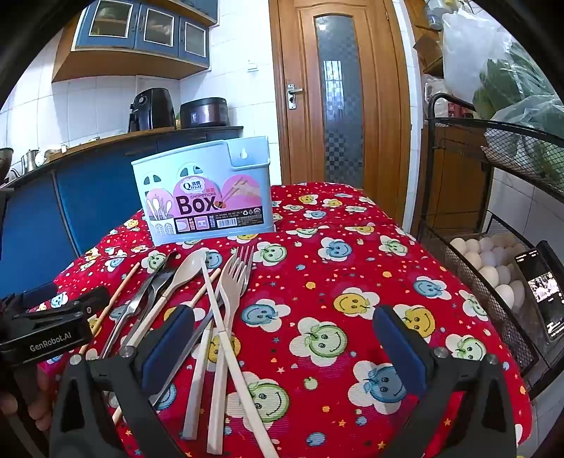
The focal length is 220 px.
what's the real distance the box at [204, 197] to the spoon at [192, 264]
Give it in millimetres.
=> 85 mm
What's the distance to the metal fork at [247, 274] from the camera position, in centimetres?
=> 20.4 cm
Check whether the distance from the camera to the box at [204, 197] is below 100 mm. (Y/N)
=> N
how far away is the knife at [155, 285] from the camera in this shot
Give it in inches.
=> 7.5 in
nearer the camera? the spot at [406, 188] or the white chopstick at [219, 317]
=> the white chopstick at [219, 317]
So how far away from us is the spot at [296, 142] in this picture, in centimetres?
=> 130.8 cm
